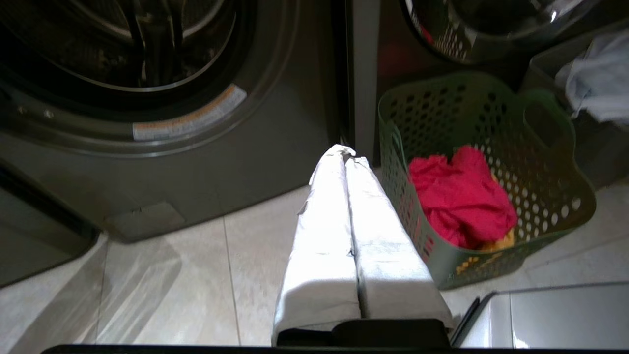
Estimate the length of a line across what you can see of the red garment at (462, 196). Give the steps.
Real span ≈ 17.0 cm
Edge pixels: (450, 164), (481, 243)
Apparent span = √((481 - 450)² + (243 - 164)²) = 85 px
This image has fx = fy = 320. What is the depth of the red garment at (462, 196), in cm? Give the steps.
Depth = focal length · real span / apparent span = 320 · 17.0 / 85 = 64.0 cm
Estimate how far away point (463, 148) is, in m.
0.74
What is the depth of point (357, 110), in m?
0.76
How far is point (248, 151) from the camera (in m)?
0.73
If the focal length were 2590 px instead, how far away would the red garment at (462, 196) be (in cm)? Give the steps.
Depth = focal length · real span / apparent span = 2590 · 17.0 / 85 = 518.0 cm
